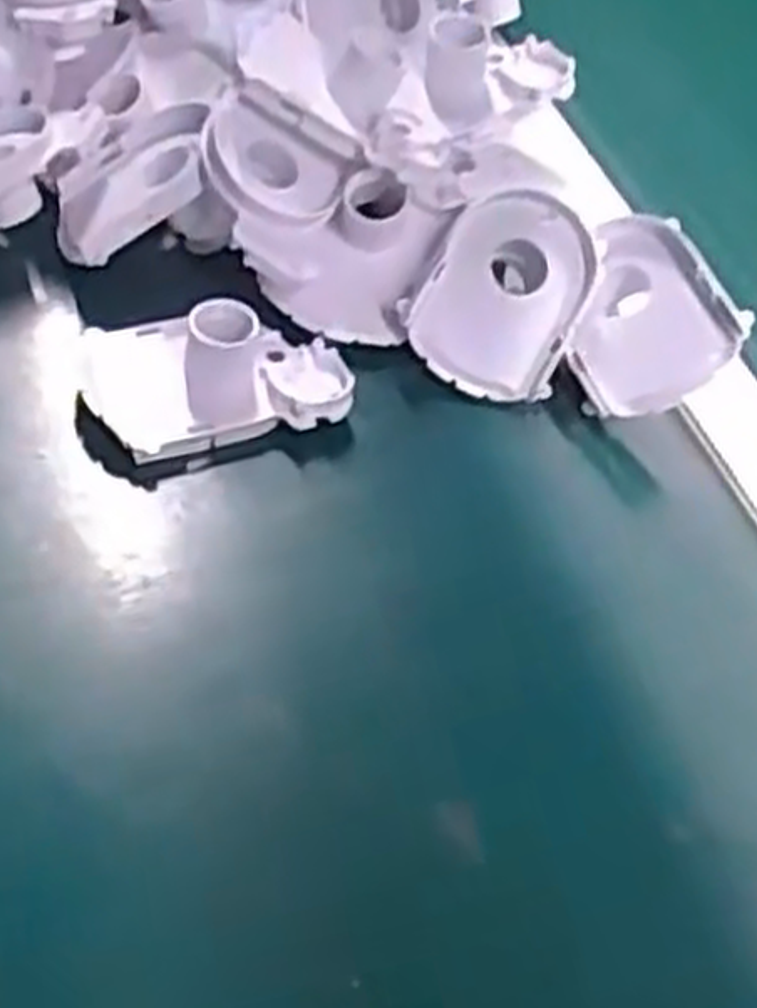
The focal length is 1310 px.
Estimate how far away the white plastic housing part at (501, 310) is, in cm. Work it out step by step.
Endpoints: (543, 192), (460, 392)
Physical size ≈ 9.0 cm
Size in pixels = √((543 - 460)² + (392 - 192)²) = 217 px
Depth = focal length × physical size / size in pixels = 1310 × 9.0 / 217 = 54.3 cm
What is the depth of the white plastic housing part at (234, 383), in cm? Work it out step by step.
Endpoints: (83, 406), (332, 348)
Physical size ≈ 10.0 cm
Size in pixels = √((332 - 83)² + (406 - 348)²) = 256 px
Depth = focal length × physical size / size in pixels = 1310 × 10.0 / 256 = 51.2 cm
